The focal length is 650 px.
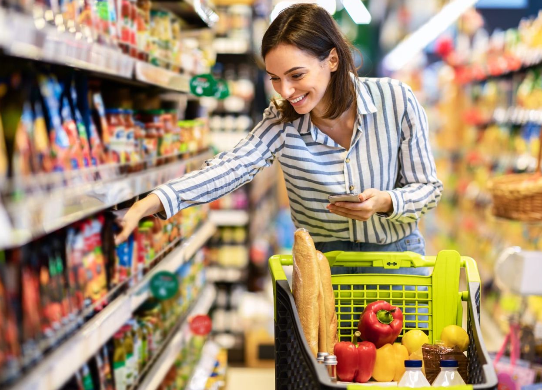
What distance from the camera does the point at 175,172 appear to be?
2.70 m

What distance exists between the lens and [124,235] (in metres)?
1.53

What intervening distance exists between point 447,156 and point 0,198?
28.0ft

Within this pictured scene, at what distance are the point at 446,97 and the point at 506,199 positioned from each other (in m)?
6.59

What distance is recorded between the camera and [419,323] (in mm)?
1974

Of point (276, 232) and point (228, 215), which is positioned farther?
point (276, 232)

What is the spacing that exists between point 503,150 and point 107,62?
482 centimetres

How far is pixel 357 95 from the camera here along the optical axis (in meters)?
2.01

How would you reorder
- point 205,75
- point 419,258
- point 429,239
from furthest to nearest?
point 429,239 → point 205,75 → point 419,258

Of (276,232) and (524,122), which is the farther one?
(276,232)

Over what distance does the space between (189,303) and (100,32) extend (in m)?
1.92

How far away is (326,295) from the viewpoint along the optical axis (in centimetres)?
167

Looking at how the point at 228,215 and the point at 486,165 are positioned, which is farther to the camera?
the point at 486,165

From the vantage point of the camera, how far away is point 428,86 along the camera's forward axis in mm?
12627

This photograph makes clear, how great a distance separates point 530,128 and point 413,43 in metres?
4.81

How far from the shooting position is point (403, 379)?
1.45 metres

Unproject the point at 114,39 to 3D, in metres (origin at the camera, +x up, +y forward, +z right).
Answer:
(0.49, 2.05, -0.49)

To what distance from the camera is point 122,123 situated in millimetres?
2381

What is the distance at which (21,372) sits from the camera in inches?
53.5

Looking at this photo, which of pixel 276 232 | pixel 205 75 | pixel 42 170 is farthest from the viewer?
pixel 276 232

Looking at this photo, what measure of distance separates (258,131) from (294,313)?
731 mm

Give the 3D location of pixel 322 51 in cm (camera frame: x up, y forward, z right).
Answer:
(42, 192, 15)

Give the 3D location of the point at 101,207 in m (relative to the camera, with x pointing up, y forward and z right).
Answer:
(-0.03, 1.73, -0.45)
